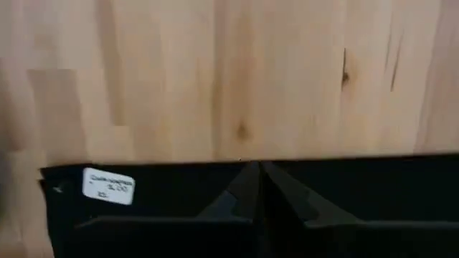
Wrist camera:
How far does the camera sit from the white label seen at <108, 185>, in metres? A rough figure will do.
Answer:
About 0.25 m
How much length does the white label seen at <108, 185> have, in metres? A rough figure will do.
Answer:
About 0.06 m
